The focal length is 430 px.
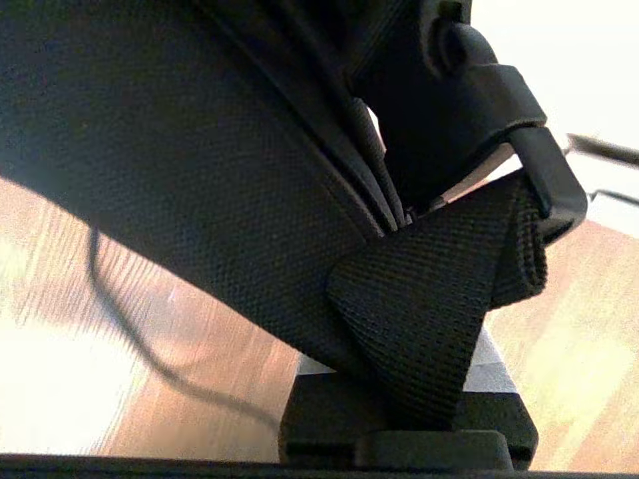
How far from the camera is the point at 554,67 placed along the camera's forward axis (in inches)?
23.09

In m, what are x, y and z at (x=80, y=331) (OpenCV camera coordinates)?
(-0.275, 0.106, 0.514)

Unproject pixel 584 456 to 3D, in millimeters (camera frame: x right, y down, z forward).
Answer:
(892, 734, 1388)

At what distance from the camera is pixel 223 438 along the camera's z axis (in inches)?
26.18

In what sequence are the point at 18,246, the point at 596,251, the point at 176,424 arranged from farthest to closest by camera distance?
the point at 596,251 > the point at 176,424 > the point at 18,246

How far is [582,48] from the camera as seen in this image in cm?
59.7

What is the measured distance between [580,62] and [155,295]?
0.665 m

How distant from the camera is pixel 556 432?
3.946ft

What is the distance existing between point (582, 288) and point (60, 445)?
103.5 centimetres

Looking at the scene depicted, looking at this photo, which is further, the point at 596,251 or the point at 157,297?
the point at 596,251

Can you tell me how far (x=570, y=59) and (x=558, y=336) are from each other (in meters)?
0.676

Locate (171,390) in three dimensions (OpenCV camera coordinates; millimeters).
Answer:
(-199, 205, 594)

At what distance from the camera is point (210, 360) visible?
0.604 metres

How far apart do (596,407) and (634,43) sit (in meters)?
1.117

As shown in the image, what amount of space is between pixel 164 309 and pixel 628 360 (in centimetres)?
137.5

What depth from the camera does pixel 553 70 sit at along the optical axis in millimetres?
589

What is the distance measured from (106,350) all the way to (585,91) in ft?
2.484

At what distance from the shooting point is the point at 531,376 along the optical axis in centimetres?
101.5

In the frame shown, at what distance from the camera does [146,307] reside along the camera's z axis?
21.13 inches

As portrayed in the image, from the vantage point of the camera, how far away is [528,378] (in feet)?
3.312

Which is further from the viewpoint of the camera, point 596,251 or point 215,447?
point 596,251

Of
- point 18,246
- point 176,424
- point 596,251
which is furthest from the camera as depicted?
point 596,251

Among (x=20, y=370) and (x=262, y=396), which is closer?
(x=20, y=370)
